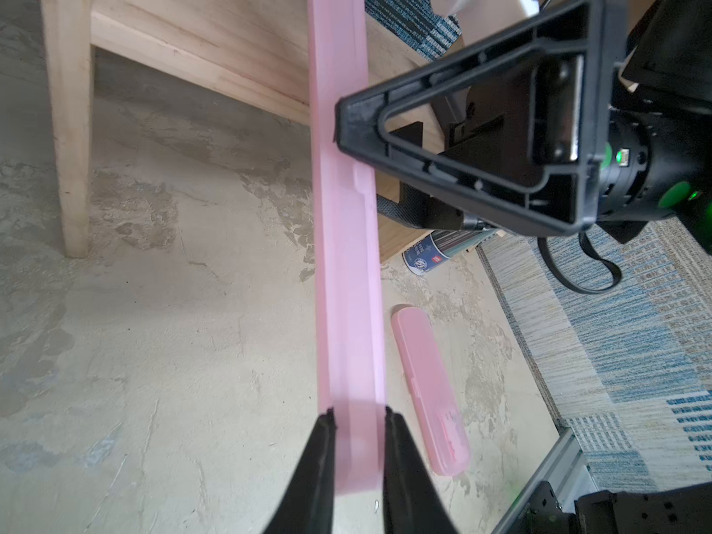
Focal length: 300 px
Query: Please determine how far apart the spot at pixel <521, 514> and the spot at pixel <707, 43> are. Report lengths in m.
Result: 0.574 m
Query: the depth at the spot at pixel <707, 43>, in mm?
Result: 121 mm
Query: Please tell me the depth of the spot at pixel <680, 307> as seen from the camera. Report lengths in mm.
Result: 540 mm
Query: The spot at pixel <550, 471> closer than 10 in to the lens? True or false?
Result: False
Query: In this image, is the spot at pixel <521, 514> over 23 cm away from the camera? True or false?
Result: True
